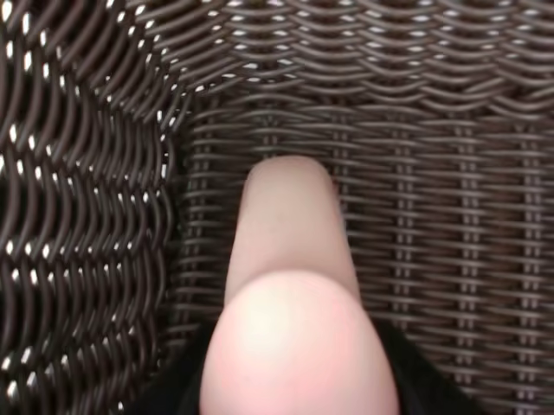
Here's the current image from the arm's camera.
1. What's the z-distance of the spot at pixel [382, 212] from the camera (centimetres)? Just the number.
18
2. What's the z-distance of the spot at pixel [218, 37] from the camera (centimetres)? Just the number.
16
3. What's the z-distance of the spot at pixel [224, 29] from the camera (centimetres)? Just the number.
16
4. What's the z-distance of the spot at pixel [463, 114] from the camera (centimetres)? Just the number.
18
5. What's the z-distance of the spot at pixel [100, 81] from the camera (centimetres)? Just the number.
14
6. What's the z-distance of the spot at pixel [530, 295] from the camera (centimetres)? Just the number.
18
